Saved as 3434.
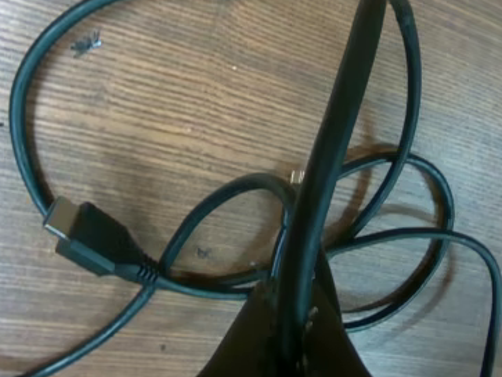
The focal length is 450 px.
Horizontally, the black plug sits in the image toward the left.
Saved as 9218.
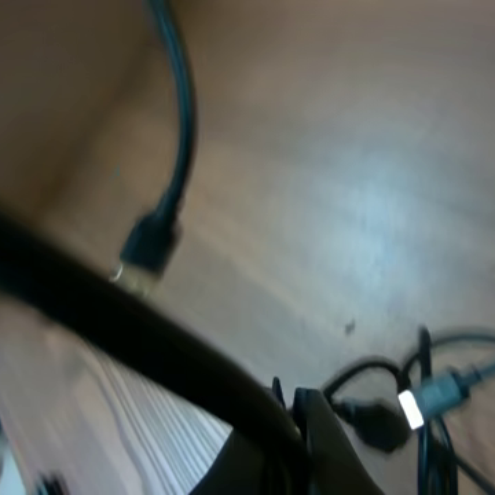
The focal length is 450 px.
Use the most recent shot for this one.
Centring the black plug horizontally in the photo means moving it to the left.
